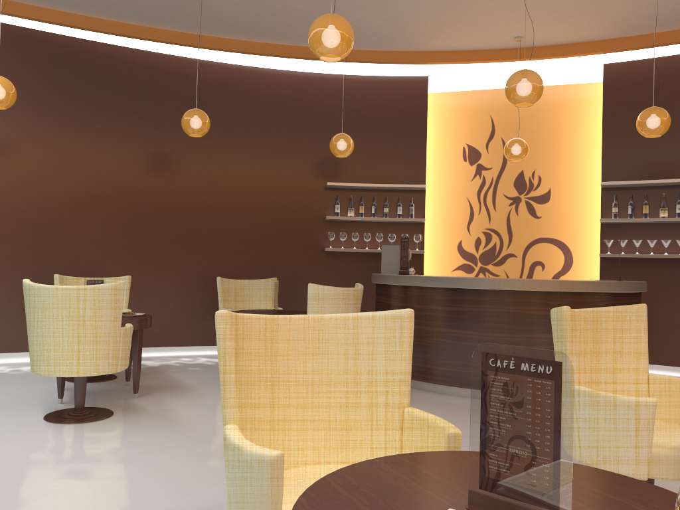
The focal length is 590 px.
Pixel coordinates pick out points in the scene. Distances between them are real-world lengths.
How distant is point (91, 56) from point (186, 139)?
4.70 ft

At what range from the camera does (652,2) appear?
6118 millimetres

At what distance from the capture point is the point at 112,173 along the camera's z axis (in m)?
7.16

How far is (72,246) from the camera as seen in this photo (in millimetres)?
6940

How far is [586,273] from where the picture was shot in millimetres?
8075

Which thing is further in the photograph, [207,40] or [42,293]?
[207,40]

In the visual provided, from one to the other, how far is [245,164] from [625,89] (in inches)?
192

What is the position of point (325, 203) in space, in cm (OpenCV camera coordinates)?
(-19, -70, 800)

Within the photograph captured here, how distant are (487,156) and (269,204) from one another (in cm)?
324

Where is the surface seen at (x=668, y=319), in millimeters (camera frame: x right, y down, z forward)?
(3882, 765, 6962)

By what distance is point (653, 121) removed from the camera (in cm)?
554

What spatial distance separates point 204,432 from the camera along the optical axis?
13.3 feet

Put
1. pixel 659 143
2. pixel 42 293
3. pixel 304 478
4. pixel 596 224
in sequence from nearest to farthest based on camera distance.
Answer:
pixel 304 478, pixel 42 293, pixel 659 143, pixel 596 224

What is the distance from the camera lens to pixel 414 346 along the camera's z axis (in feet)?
18.7

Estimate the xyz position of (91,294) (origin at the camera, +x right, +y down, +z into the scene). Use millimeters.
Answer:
(-1720, 274, 4085)

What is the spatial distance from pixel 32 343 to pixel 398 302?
3.29 metres

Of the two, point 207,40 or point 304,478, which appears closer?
point 304,478

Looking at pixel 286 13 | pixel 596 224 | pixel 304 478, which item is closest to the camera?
pixel 304 478

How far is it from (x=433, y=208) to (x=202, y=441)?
226 inches

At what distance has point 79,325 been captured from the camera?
13.4ft

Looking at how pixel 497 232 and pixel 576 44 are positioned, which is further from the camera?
pixel 497 232

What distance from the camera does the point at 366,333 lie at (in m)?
2.15

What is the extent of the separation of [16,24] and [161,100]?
1.77 meters
